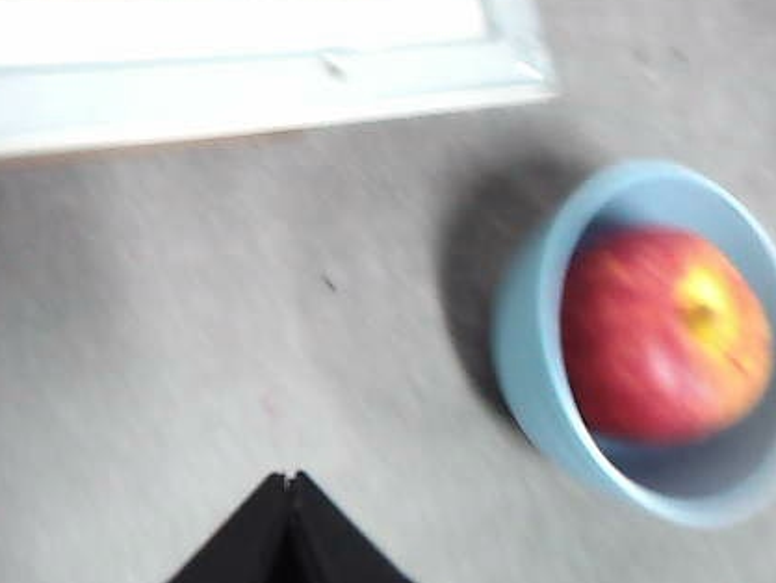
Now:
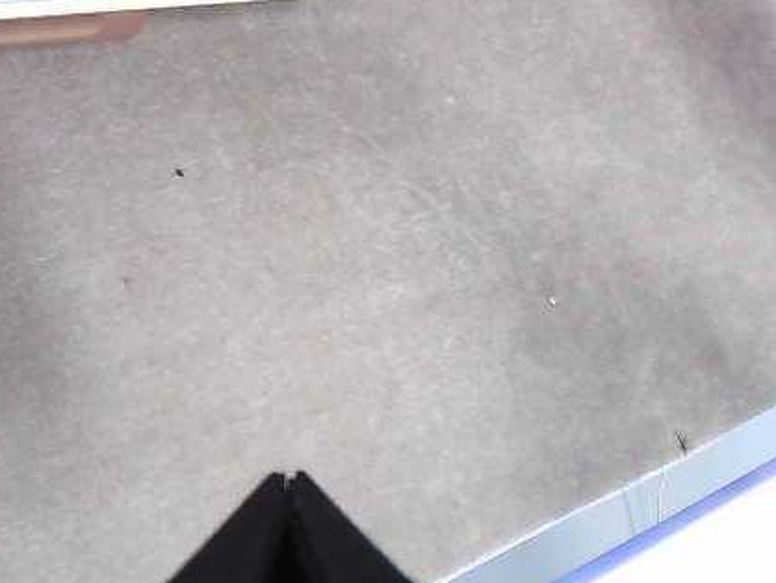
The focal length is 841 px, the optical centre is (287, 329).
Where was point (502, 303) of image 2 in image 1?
hidden
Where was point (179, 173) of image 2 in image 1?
[330, 286]
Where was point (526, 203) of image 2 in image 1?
hidden
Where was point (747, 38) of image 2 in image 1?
out of view
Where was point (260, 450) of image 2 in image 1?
out of view
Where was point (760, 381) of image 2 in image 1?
out of view
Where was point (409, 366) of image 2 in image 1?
[558, 506]
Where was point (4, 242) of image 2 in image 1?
[146, 365]
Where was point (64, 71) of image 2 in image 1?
[217, 170]
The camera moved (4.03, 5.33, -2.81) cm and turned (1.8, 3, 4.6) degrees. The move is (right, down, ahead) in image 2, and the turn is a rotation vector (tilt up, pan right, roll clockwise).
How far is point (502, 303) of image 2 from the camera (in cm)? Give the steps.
Match in image 1: hidden, so can't triangulate
Estimated depth ≈ 38.0 cm
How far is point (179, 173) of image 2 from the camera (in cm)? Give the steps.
Match in image 1: (330, 286)
Lens distortion: small
Corrected for the turn = (330, 286) rotated by (-1.8, -3, -4.6) degrees = (283, 311)
Shift in y = 311 − 173 = 138 px
Pixels from centre = 311 − 329 = -18 px
Depth = (focal length × move down − pixels from centre × move ahead) / shift = (841 × 5.33 − (-18) × (-2.81)) / 138 = (4482.53 − 50.58) / 138 = 4431.95 / 138 = 32.1 cm
